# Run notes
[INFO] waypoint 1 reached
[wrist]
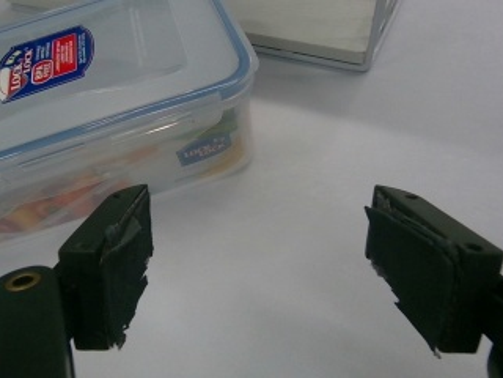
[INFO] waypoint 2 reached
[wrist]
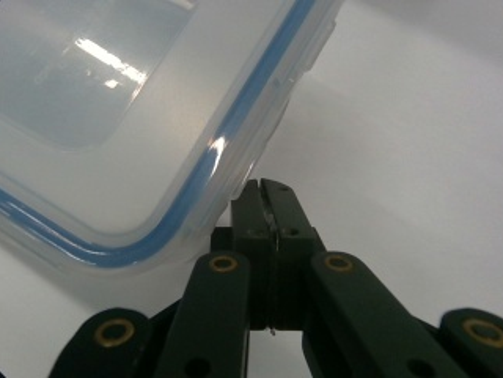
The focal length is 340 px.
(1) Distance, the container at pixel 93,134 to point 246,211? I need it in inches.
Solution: roughly 3.9 inches
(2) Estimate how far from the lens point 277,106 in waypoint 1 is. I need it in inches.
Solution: roughly 9.1 inches
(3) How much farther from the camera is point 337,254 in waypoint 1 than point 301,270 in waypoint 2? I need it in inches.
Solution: 3.5 inches
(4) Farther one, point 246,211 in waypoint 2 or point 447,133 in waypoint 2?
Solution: point 447,133 in waypoint 2
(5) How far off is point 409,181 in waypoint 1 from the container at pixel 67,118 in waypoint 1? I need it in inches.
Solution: roughly 6.8 inches
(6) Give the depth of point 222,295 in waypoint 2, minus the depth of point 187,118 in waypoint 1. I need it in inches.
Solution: -3.5 inches
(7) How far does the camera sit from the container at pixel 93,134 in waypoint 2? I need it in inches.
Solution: roughly 6.1 inches
